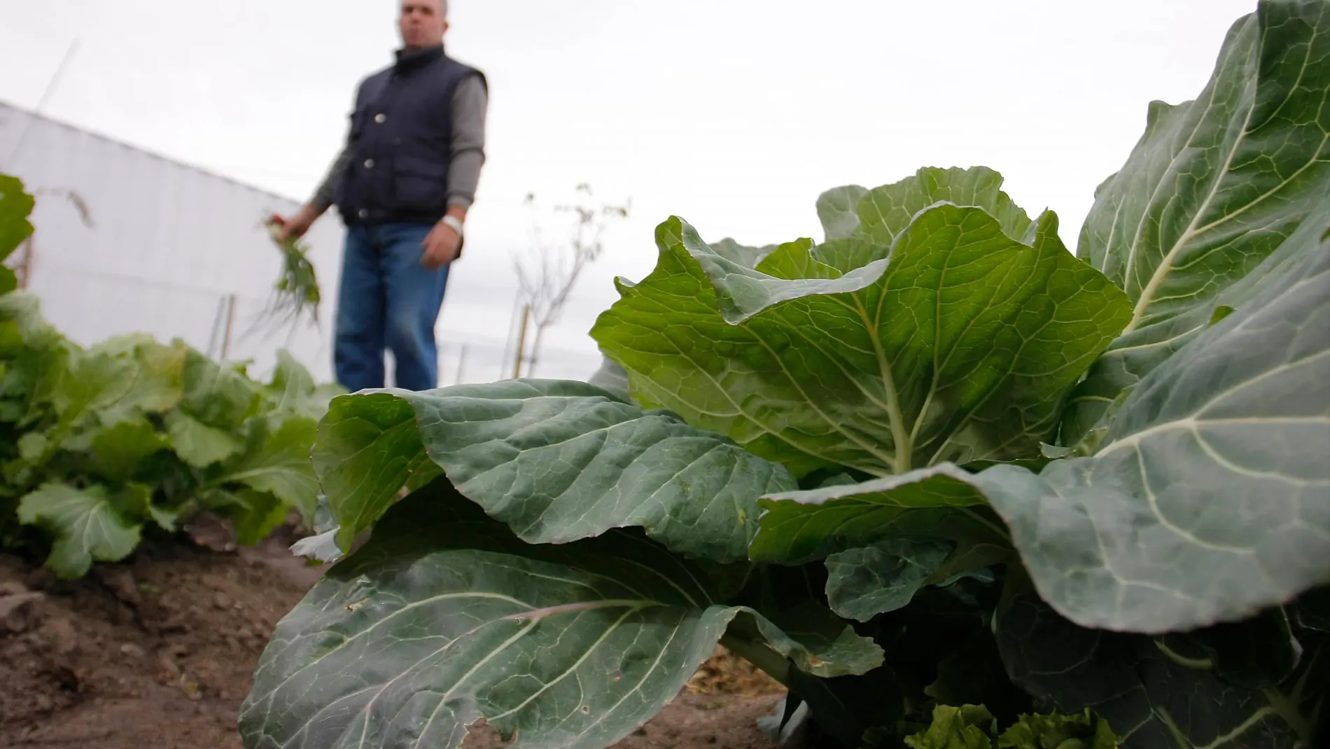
Operator: What does the blue jeans at (387, 309) measure across? [m] A rough figure will do. Return JSON.
Robot: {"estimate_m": 0.4}
Operator: Sanity check: how long is the navy blue vest at (402, 141) really? [m] A rough figure will do. Return JSON.
Robot: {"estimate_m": 0.7}
Operator: How far into the scene is the green leafy plant at (292, 284), counting from the camera? [m] A rough figure will do. Return JSON.
Robot: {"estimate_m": 4.8}
Operator: Estimate the actual length of the green leafy plant at (292, 284). [m] A rough figure will do. Return JSON.
Robot: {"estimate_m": 0.5}
Operator: For my lab report, what is the width of the green leafy plant at (292, 284)? [m] A rough figure will do. Return JSON.
Robot: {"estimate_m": 0.2}
